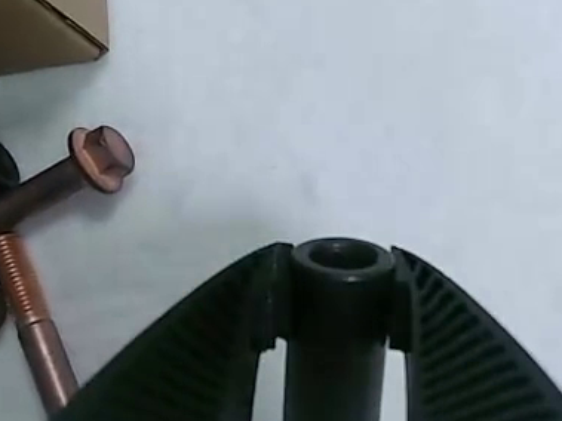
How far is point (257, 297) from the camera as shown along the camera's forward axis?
0.117 metres

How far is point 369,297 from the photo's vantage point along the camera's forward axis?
0.121 meters

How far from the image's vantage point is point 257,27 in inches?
7.98

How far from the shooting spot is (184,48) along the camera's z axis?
0.207 metres

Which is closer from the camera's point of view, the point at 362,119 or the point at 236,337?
the point at 236,337

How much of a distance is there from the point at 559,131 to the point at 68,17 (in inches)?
5.46

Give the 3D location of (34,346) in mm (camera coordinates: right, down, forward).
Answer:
(-67, 37, 196)

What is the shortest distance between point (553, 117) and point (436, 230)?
4.5 cm

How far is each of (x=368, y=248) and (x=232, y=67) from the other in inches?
3.58

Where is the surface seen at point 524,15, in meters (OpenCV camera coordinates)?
(0.070, -0.056, 0.183)

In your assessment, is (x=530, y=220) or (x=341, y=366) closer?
(x=341, y=366)

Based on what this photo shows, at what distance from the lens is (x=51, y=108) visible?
0.215 metres

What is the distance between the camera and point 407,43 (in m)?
0.191

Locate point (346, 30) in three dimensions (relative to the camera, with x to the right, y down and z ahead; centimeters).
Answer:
(1.9, -5.4, 19.6)

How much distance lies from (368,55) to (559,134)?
5.9 cm

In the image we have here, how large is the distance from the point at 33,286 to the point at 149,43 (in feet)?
0.260

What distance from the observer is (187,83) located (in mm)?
205

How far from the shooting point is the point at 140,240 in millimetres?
202

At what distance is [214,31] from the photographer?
20.6 cm

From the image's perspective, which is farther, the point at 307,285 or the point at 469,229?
the point at 469,229

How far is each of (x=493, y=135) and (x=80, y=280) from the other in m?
0.126
